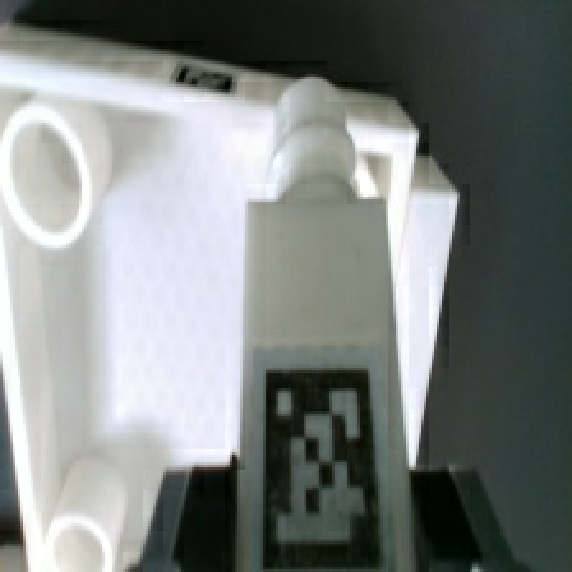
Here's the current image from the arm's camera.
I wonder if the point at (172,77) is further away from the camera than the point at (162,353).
no
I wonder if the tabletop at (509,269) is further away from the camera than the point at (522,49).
yes
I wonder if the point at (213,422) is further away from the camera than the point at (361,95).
yes
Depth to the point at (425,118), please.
17.9 cm
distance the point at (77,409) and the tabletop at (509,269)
21.9 cm
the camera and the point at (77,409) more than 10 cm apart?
yes
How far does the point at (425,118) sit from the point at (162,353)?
13.8 cm
